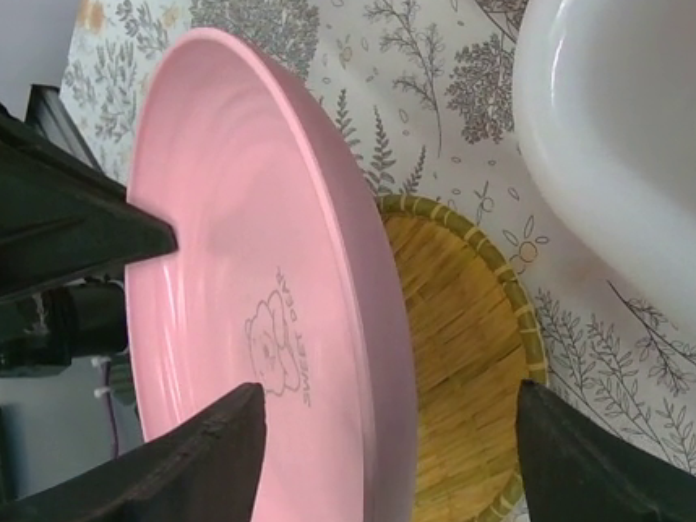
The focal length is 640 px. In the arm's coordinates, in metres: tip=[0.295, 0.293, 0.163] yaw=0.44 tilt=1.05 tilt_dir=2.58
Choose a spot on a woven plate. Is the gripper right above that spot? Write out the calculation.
Woven plate: at (477, 339)
Spot straight below the gripper: (644, 348)
Gap right in the picture ≈ -0.072 m
Gap up in the picture ≈ 0.000 m
Picture right, in the arm's axes = (cos(yaw), sin(yaw)) = (cos(0.44), sin(0.44)) = (0.905, 0.426)
Picture up, in the arm's axes = (-sin(yaw), cos(yaw)) = (-0.426, 0.905)
Move = gap right × picture right + gap up × picture up = -0.072 × (0.905, 0.426) + 0.000 × (-0.426, 0.905) = (-0.065, -0.031) m
New position = tip + move = (0.295, 0.293) + (-0.065, -0.031) = (0.230, 0.262) m
Distance to move = √((-0.065)² + (-0.031)²) = 0.072 m
Lined up (within 0.02 m)? 0.072 ≥ 0.02, so no
